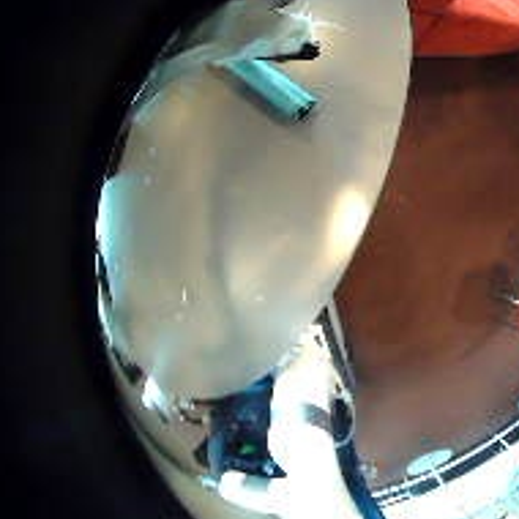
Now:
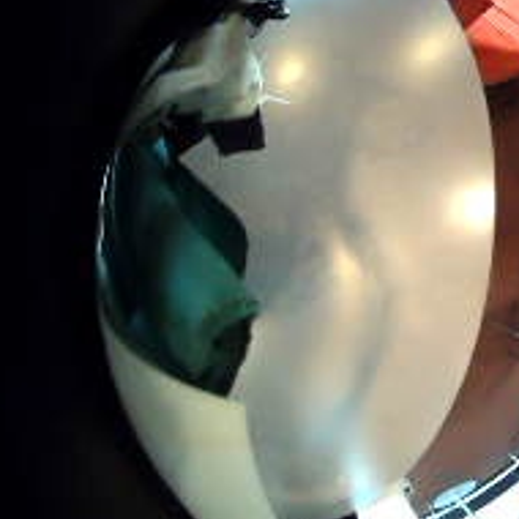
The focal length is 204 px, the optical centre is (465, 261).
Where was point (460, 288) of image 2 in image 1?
[369, 134]
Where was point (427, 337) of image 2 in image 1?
[341, 161]
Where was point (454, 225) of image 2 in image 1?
[370, 95]
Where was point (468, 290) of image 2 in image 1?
[375, 137]
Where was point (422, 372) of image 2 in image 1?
[333, 188]
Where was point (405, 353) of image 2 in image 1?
[324, 168]
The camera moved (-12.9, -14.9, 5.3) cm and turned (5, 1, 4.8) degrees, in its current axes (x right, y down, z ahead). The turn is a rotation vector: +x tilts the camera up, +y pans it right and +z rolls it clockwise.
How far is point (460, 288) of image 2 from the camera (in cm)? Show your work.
In image 1: (369, 134)
Lens distortion: too large to triangulate
Depth by eye ~ 16.8 cm
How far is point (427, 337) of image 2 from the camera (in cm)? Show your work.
In image 1: (341, 161)
Lens distortion: too large to triangulate
Depth by eye ~ 15.7 cm
